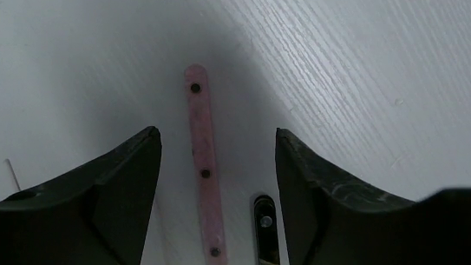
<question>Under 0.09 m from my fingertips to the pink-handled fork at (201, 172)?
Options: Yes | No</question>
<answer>Yes</answer>
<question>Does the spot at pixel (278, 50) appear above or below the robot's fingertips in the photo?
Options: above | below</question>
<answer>above</answer>
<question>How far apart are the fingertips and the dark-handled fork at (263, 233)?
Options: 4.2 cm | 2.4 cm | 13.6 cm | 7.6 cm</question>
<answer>7.6 cm</answer>
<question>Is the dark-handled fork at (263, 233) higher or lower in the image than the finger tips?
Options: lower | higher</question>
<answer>lower</answer>
